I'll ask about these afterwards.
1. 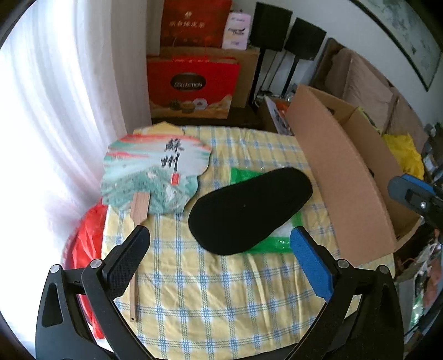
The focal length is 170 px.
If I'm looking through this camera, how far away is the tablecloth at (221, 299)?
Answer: About 6.9 inches
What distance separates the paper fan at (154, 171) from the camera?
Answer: About 10.2 inches
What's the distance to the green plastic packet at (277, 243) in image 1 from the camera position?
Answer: About 8.6 inches
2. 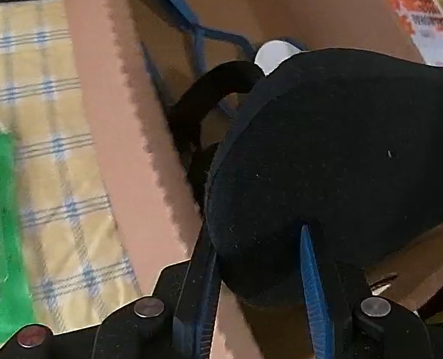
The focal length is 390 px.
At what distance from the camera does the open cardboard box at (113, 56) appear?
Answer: About 7.0 inches
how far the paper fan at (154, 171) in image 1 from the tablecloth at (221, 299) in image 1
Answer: About 8.3 inches
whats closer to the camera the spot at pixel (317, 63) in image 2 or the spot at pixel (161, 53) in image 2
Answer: The spot at pixel (317, 63) in image 2
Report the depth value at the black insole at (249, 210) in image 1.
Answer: About 9.0 inches
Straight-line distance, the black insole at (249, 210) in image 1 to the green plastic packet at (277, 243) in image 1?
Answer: About 2.5 inches
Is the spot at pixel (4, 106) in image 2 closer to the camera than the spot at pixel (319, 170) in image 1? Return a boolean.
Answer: True
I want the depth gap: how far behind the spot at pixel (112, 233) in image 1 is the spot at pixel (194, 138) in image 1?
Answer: About 4.4 inches
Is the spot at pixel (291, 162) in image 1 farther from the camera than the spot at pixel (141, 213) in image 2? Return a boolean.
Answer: True
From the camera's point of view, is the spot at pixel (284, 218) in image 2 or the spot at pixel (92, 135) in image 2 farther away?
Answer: The spot at pixel (92, 135) in image 2
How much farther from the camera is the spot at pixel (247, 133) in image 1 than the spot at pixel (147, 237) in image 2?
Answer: 5.9 inches
